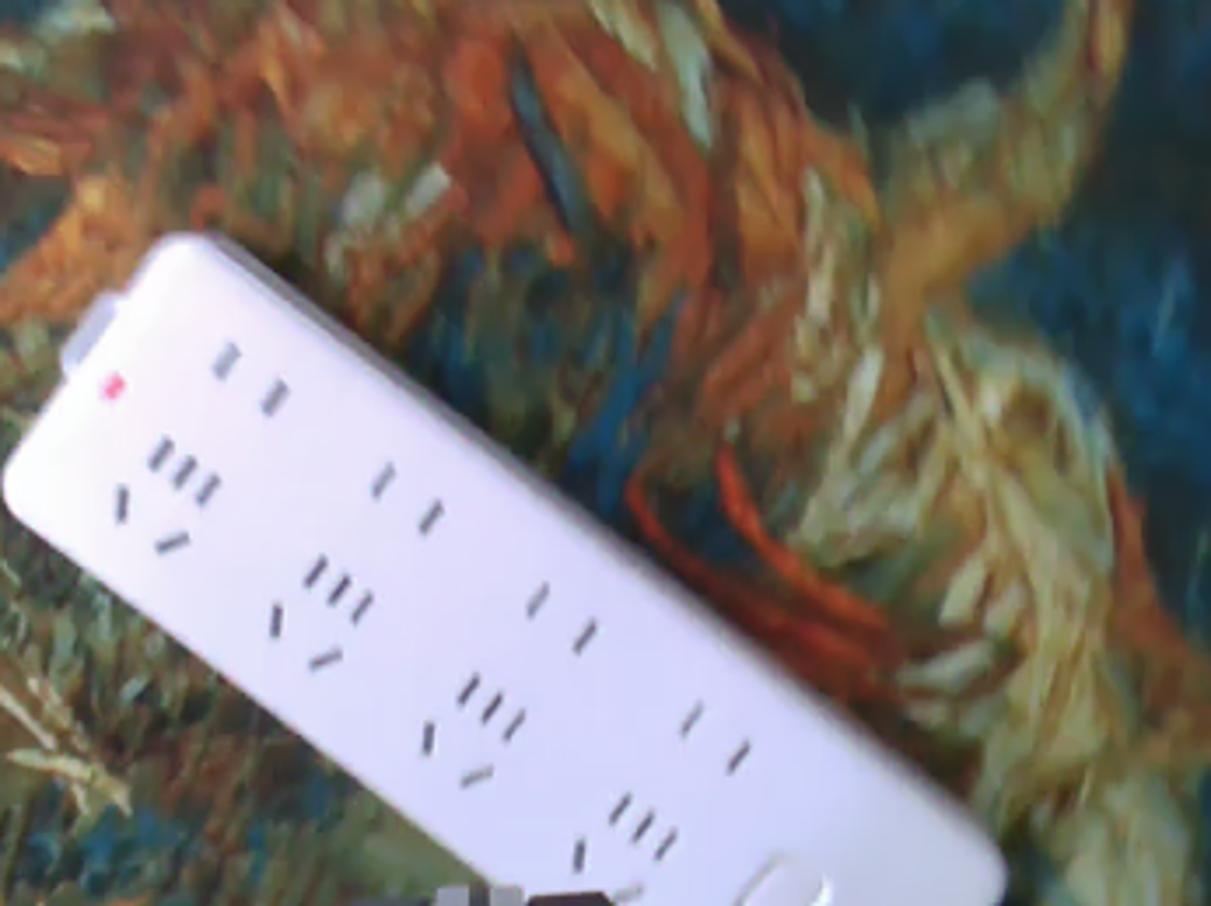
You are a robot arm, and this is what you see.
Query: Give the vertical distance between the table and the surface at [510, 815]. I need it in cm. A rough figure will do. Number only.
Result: 3
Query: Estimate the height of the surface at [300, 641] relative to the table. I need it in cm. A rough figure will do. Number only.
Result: 3
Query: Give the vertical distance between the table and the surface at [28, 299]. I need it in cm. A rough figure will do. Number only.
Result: 0
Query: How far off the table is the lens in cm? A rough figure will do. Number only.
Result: 36
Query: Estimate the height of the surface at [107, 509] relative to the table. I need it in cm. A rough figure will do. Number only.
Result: 3
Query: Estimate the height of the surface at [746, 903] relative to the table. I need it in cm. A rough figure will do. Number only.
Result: 3
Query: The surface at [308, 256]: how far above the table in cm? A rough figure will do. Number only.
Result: 0
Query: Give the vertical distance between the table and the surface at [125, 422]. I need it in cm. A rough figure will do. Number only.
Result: 3
